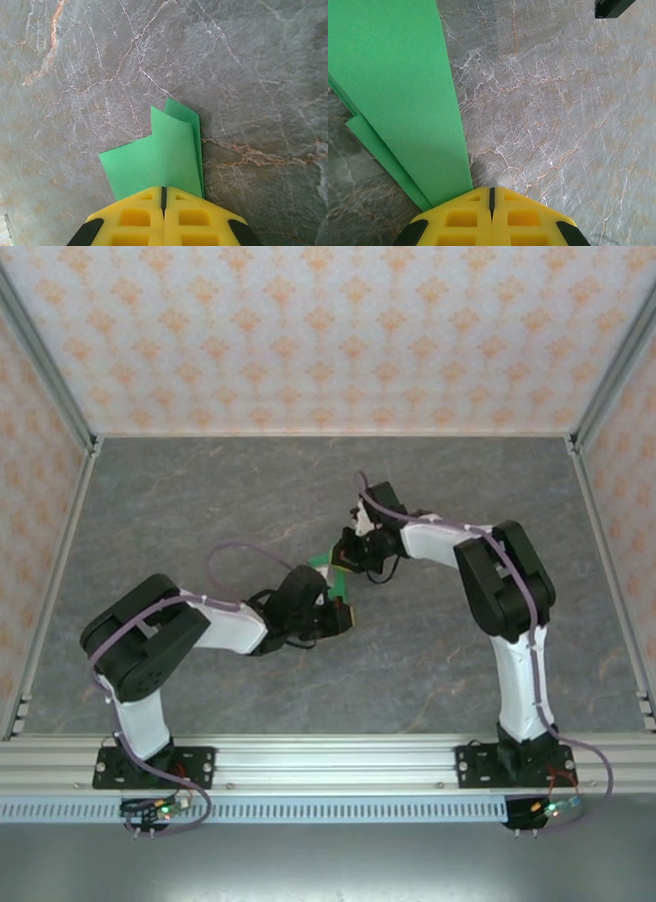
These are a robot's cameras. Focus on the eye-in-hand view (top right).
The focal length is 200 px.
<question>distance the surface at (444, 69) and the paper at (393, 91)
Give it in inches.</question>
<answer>0.8 in.</answer>
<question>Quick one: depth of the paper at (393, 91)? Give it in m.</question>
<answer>0.065 m.</answer>
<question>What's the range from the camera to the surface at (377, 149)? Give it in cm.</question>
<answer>6.6 cm.</answer>
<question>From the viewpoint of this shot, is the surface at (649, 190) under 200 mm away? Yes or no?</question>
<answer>No.</answer>
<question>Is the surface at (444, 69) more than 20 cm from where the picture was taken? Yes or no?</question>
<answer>No.</answer>
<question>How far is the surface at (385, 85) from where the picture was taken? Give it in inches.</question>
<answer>2.5 in.</answer>
